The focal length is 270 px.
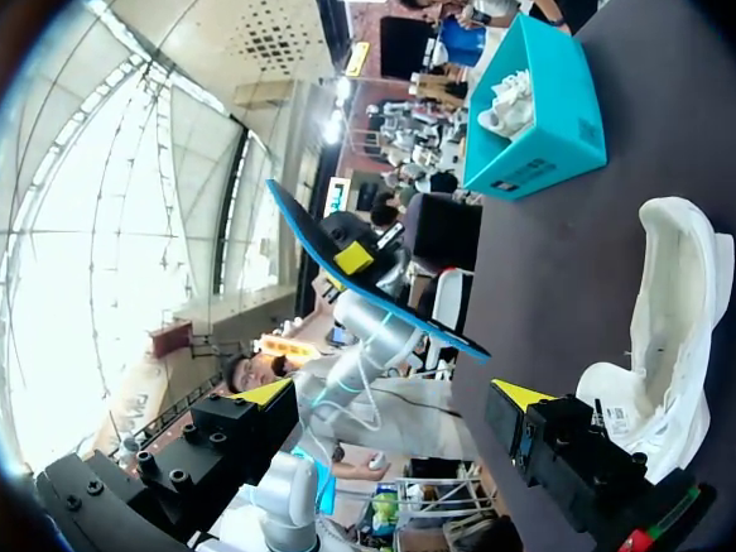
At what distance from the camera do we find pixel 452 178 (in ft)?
8.443

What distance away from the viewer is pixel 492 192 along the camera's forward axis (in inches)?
22.42

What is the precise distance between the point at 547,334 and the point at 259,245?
7262 mm

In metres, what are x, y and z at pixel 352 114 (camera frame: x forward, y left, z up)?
(6.222, 0.498, 4.354)

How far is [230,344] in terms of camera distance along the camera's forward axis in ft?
19.117

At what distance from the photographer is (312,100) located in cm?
588.4

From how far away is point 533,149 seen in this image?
0.311 meters

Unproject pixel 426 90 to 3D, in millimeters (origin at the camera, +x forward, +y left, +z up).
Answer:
(4310, -1062, 3758)

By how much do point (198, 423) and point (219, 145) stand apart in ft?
21.749

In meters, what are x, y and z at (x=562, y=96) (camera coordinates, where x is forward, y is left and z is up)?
(0.243, -0.274, 0.272)

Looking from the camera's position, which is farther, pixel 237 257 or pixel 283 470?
pixel 237 257

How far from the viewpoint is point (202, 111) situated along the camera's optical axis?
4006 mm

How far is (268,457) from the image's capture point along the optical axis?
80mm

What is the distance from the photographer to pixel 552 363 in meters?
0.353

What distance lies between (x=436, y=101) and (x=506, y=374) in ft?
17.793

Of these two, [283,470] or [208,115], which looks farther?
[208,115]

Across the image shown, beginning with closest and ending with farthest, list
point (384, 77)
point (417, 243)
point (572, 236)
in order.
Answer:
point (572, 236) < point (417, 243) < point (384, 77)

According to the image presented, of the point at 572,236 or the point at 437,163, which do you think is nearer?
the point at 572,236

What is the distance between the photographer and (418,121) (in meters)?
4.067

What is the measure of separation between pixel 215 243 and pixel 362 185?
4133 mm

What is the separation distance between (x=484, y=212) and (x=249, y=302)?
697.9cm

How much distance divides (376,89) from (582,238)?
7145 mm

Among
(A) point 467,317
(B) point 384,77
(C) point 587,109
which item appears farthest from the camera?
(B) point 384,77
